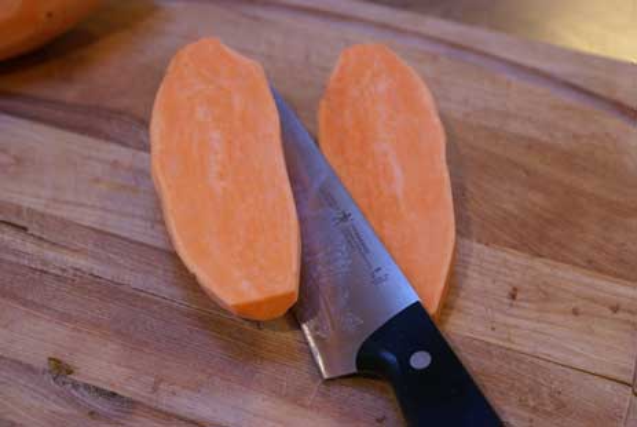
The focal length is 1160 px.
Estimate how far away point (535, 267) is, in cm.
59.1
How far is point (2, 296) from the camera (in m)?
0.580
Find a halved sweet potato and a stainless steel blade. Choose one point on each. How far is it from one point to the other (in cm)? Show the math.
Halved sweet potato: at (227, 179), depth ~ 58.2 cm
Stainless steel blade: at (336, 259), depth ~ 57.6 cm
Offset in the image plane ~ 6.8 cm
Depth offset = 58.2 - 57.6 = 0.6 cm
Straight-line distance = sqrt(offset in the image plane**2 + depth offset**2) = sqrt(6.8**2 + 0.6**2) = 6.8 cm
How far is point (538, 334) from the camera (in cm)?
56.8
